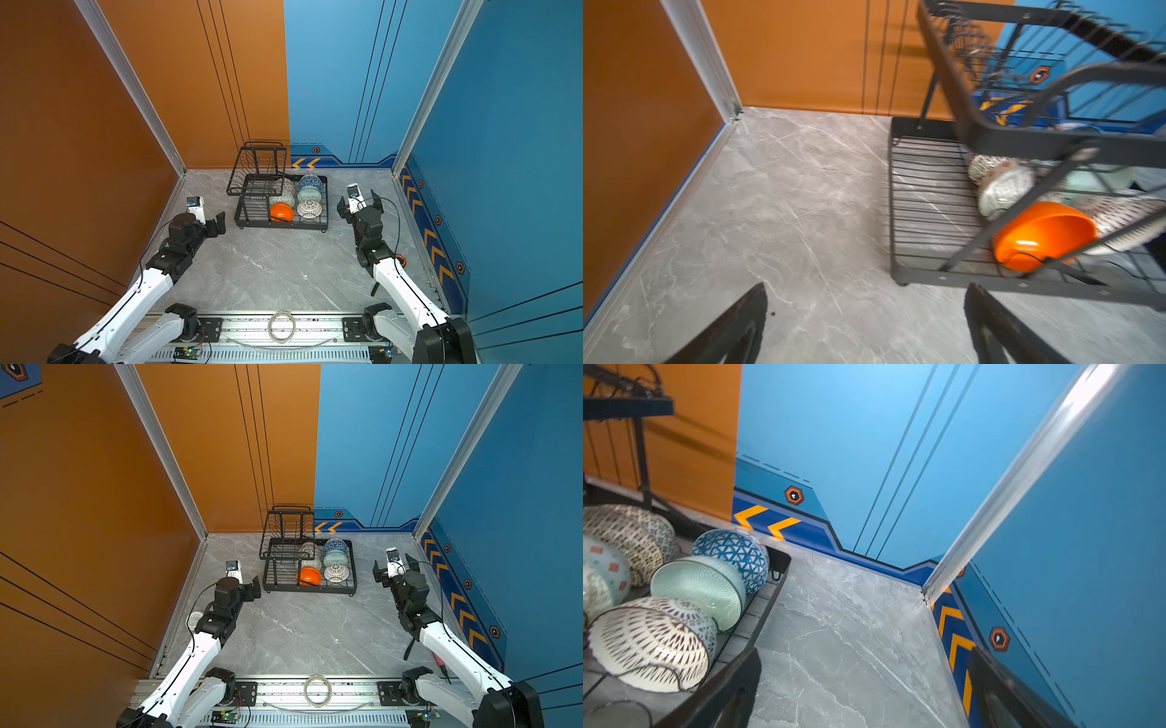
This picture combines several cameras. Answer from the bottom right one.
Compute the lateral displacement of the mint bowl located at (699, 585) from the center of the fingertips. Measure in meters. 0.250 m left.
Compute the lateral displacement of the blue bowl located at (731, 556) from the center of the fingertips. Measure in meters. 0.197 m left.
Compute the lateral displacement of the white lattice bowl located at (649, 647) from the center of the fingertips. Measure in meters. 0.276 m left.
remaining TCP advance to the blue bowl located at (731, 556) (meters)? 0.199 m.
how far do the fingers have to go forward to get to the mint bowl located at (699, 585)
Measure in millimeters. 188 mm.
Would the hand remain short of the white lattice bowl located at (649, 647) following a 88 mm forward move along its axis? Yes.
